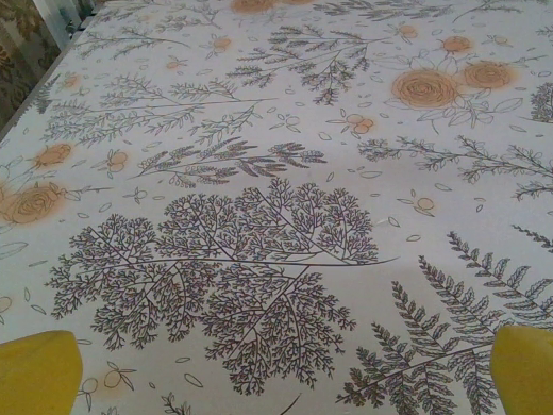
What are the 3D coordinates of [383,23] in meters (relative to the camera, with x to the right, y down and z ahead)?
(0.081, -0.139, 0.309)

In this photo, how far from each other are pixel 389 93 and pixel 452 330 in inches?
6.01

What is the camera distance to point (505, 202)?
19.6 centimetres

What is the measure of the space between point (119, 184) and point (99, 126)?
0.06m

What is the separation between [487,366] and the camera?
0.501 feet

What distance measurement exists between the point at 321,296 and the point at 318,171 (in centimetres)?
7.2

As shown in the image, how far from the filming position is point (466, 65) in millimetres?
267

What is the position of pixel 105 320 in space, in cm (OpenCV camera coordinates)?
(-7.5, 5.0, 18.2)

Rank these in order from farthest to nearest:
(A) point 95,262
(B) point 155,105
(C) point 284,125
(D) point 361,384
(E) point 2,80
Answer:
(E) point 2,80 → (B) point 155,105 → (C) point 284,125 → (A) point 95,262 → (D) point 361,384

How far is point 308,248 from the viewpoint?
19.4 centimetres

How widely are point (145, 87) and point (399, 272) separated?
21.6cm

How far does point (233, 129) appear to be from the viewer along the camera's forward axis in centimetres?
25.3

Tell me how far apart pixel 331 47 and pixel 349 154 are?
112mm

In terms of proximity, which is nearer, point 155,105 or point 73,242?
point 73,242

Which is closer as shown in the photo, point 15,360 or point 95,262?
point 15,360

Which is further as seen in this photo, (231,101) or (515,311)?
(231,101)

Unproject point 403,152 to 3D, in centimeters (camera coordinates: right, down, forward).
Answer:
(6.9, -3.0, 22.4)

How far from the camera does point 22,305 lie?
19.1 centimetres

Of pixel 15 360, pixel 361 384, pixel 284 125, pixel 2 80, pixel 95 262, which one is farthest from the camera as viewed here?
pixel 2 80

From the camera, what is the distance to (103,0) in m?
0.43

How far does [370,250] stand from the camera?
0.620ft

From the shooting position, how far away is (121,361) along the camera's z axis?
17.0 centimetres

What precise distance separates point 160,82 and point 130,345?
19.2 cm
